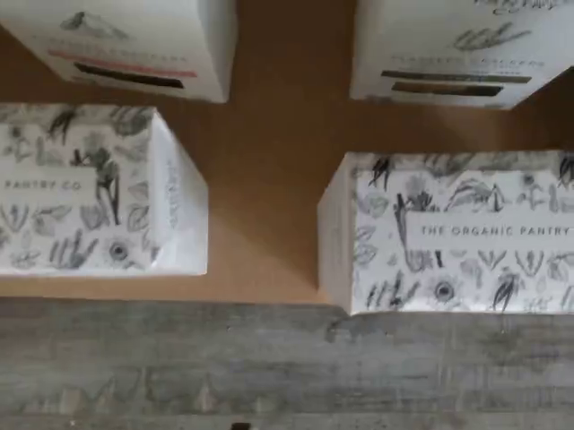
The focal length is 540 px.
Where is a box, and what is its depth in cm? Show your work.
Position in the image: (104, 194)
Edges: (104, 106), (104, 275)
Apparent size = 275 - 106 = 169 px
Actual size ≈ 6.5 cm
Depth = focal length * actual size / apparent size = 540 * 6.5 / 169 = 20.8 cm
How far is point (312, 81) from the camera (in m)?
0.400
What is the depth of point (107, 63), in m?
0.336
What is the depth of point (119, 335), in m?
0.449
